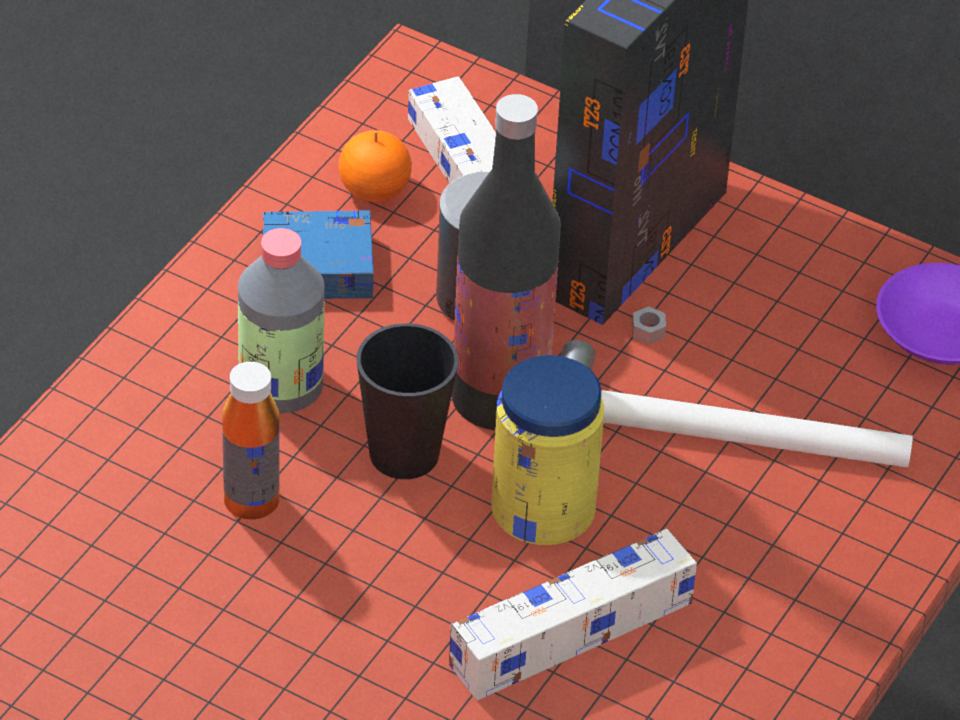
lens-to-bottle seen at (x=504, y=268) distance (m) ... 2.73
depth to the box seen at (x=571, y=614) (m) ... 2.66
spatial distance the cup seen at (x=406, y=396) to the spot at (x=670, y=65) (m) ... 0.34
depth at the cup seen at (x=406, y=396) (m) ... 2.73
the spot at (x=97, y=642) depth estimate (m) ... 2.69
